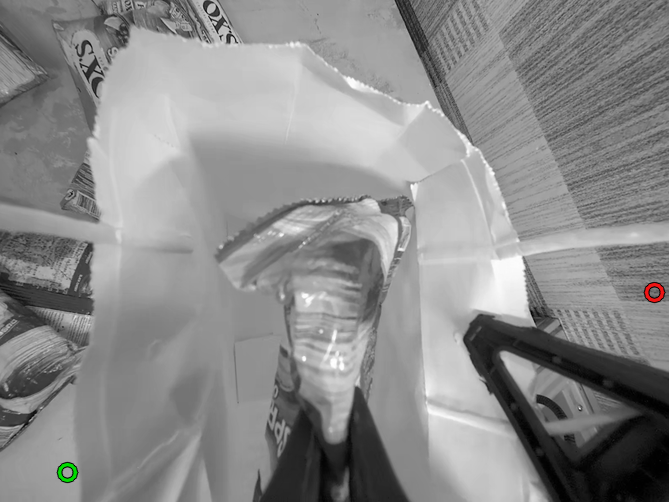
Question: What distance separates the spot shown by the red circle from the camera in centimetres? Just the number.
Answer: 35.8

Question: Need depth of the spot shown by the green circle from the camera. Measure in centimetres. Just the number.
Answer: 27.8

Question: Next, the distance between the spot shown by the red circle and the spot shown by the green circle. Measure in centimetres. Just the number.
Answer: 68.7

